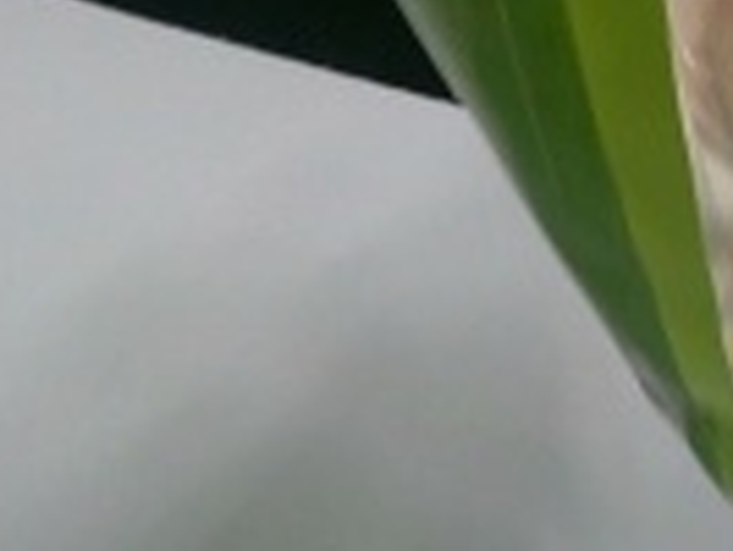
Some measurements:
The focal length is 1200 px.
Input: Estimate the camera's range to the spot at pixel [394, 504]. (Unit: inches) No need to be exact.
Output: 13 in
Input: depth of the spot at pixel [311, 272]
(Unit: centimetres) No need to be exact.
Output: 43 cm
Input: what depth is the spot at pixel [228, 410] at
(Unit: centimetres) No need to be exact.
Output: 36 cm
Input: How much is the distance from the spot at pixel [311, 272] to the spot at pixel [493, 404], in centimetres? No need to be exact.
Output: 9 cm
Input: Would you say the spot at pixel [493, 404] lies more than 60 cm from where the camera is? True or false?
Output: false
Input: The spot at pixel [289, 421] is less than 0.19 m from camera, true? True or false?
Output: false
